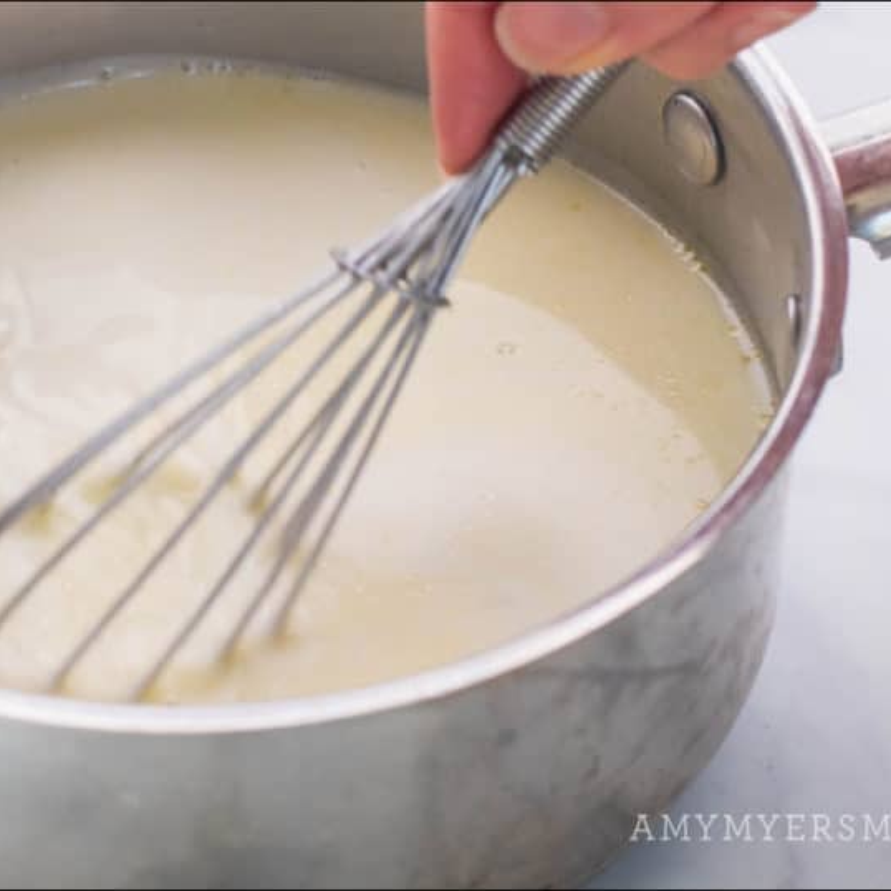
In this image, which is closer: the soup in pot or the coiled metal whisk handle located at (549, 116)?
the coiled metal whisk handle
Give me the range from the camera to the whisk. [meters]
0.505 metres
How far back from the lens is the spot at (712, 454)? [meters]
0.541 metres
please estimate depth for the spot at (126, 562)
[meters]
0.518 metres
How much distance separates the camera from the spot at (130, 60)? [meters]
0.612 metres
Estimate the real-world distance between the coiled metal whisk handle located at (549, 116) and the whisk located at (368, 401). [meters]
0.052 metres
